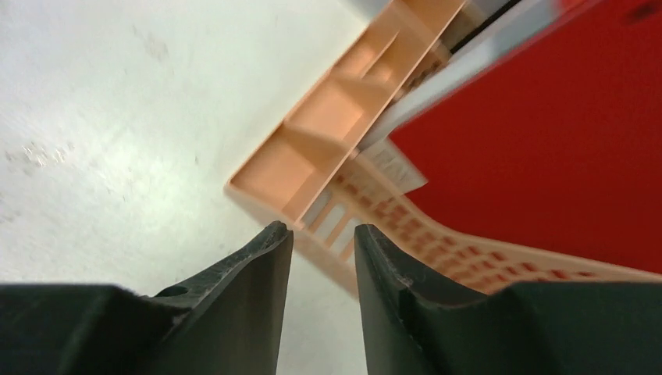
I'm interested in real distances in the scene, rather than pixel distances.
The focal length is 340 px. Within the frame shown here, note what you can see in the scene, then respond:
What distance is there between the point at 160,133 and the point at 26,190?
0.374ft

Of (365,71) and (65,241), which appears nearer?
(65,241)

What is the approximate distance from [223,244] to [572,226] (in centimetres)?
30.1

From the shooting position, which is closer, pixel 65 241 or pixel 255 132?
pixel 65 241

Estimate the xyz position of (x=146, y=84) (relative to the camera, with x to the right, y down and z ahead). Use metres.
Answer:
(-0.176, -0.099, 0.325)

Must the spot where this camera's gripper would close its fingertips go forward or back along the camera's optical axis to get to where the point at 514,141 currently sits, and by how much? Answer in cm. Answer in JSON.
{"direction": "forward", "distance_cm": 9.4}

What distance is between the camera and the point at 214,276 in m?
0.083

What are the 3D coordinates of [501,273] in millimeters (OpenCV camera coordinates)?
(160, 80, 311)

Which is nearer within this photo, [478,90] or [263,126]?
[478,90]

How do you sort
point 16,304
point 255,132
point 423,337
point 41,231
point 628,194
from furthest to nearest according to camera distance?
point 255,132, point 41,231, point 628,194, point 423,337, point 16,304

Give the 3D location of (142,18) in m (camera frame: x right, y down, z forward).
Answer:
(-0.184, -0.167, 0.332)

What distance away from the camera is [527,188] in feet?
0.860

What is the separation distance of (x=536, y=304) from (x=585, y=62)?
21.4 cm

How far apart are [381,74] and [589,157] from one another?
0.793 ft

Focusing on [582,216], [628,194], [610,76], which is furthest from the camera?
[582,216]

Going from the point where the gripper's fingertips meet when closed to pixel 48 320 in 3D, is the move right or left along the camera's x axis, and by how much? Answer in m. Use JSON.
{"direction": "left", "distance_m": 0.023}

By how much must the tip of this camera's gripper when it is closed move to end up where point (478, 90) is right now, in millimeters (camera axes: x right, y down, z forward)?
(108, -86, 87)

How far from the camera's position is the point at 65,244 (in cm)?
28.2

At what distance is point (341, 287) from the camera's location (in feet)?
1.221

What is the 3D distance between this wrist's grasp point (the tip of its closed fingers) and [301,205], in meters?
0.179

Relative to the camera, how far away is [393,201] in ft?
1.118

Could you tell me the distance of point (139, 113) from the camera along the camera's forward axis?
1.046ft

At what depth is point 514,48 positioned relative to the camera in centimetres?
21.4

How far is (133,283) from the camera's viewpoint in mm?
297

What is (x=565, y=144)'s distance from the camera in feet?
0.732

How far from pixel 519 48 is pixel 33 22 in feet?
1.292

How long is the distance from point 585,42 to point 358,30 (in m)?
0.297
